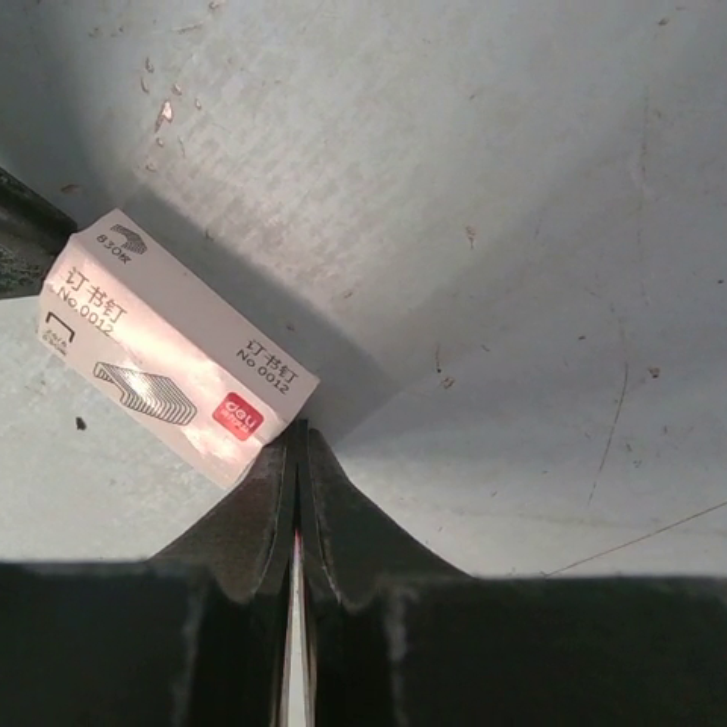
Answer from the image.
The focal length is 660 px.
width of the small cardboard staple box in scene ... 3.0cm
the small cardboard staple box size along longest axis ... 5.3cm
